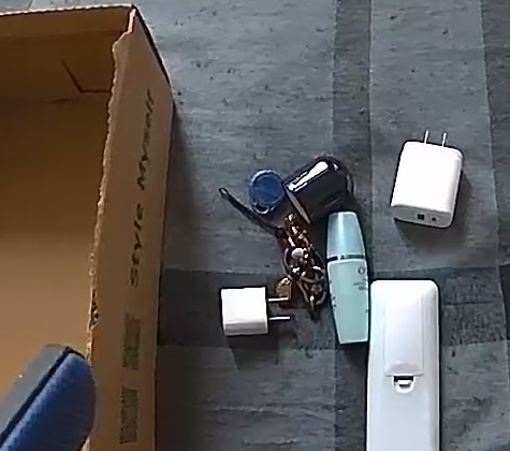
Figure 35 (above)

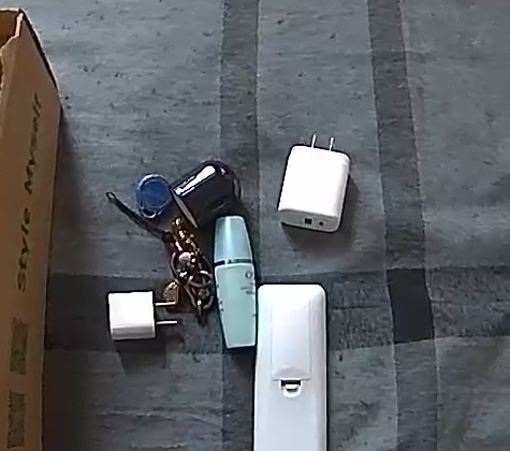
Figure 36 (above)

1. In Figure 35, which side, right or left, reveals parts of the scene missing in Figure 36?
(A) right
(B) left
B
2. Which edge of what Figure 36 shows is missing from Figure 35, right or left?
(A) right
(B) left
A
